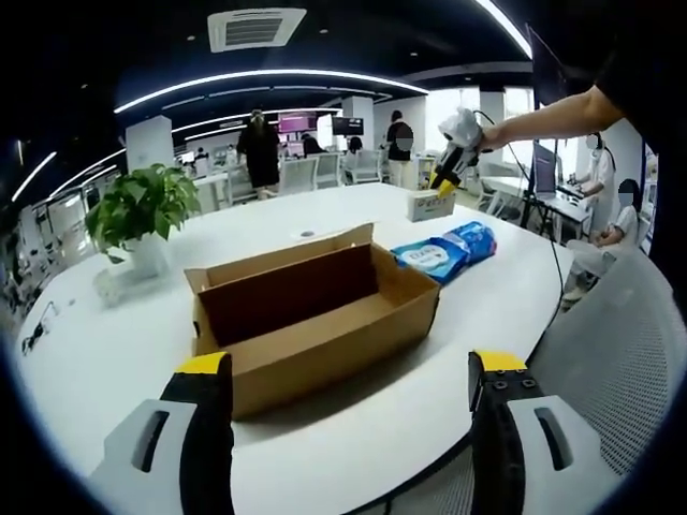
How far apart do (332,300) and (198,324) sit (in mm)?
216

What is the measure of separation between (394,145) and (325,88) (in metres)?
3.274

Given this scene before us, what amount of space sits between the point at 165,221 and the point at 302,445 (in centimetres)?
50.8

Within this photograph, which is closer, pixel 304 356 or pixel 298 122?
pixel 304 356

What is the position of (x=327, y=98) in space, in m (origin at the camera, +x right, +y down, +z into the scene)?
(-0.731, -4.766, 5.695)

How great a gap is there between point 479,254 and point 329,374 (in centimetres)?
43.1

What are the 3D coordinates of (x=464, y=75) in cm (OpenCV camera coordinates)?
(241.6, -385.0, 327.1)

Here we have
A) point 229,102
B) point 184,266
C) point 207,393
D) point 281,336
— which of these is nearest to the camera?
point 207,393

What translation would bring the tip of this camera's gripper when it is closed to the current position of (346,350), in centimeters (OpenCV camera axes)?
(-0.3, 4.5, 8.8)

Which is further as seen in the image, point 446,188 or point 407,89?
point 407,89

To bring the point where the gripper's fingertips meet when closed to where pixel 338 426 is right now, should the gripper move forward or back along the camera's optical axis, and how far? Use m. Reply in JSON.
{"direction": "forward", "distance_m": 0.065}

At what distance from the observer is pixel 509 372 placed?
73 millimetres

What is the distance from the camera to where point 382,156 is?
3567 mm

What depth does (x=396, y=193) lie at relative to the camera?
108.0 cm

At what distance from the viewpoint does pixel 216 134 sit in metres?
4.963

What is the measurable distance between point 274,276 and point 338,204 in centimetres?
65.7

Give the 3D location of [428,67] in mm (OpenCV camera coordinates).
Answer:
(1674, -4085, 3455)

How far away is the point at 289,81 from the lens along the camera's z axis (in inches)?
159.16

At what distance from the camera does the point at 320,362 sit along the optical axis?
0.657 ft

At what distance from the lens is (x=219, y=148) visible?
5.170 meters

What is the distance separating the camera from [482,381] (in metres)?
0.073

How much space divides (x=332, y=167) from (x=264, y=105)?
464.2cm

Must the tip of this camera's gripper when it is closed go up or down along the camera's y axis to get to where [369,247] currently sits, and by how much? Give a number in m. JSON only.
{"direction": "up", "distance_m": 0.063}

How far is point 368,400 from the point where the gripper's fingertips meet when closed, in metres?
0.150

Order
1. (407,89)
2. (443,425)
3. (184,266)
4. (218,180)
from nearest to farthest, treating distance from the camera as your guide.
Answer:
(443,425) → (184,266) → (218,180) → (407,89)

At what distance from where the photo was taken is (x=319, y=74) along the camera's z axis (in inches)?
146.20
